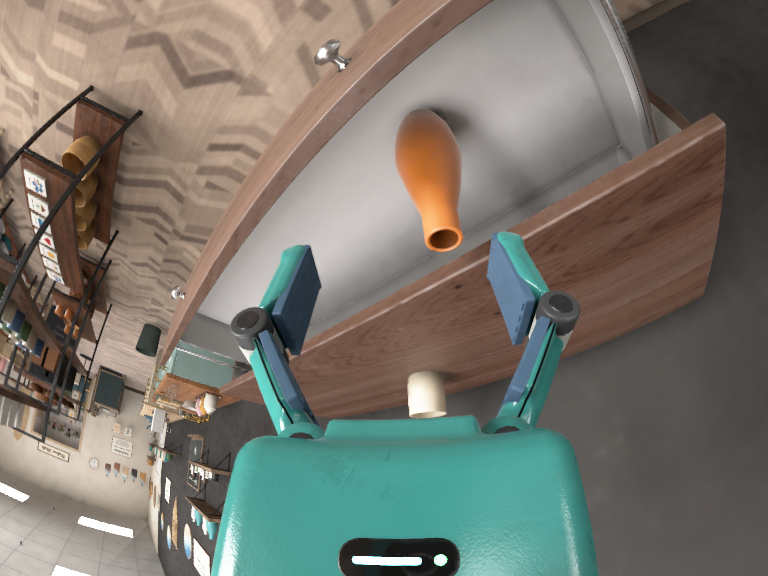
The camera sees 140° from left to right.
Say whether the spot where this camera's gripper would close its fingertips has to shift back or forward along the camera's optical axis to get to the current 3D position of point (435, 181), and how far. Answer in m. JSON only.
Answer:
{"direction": "forward", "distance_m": 0.156}

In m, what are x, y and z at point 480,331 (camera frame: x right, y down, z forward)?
(0.148, 0.067, 0.462)

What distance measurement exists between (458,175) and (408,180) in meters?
0.053

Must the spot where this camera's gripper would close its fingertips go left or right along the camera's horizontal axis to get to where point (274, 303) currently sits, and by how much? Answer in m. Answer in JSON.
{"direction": "left", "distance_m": 0.048}

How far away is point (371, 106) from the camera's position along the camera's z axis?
0.375 meters

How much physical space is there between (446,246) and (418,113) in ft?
0.633

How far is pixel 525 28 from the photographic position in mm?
264

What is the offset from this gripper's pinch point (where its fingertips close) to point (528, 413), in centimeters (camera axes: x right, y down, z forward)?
(3.1, 4.2, -6.3)

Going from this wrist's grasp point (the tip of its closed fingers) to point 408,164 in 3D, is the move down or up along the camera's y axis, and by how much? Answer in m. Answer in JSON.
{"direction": "up", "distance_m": 0.123}

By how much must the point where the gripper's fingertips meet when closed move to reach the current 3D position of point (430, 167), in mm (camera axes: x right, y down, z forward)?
(39, -113, 163)

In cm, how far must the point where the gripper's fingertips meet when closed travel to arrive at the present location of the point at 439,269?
23.1

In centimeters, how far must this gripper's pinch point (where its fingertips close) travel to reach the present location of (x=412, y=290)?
24.6

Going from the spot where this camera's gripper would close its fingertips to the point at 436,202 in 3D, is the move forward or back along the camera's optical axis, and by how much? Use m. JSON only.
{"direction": "forward", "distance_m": 0.148}

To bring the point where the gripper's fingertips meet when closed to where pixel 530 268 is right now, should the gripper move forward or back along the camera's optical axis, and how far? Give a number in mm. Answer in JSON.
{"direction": "back", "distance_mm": 28}

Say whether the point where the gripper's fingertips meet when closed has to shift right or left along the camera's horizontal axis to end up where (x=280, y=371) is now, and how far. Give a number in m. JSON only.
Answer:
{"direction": "left", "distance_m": 0.038}

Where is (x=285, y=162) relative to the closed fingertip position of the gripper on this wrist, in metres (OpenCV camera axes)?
(-0.091, -0.097, 0.105)

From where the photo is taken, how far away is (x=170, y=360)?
1839mm

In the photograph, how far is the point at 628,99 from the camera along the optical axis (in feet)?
0.799

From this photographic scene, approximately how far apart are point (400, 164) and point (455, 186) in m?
0.073

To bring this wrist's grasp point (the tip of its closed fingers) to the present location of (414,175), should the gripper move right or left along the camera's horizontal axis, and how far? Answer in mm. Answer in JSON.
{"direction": "right", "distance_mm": 23}
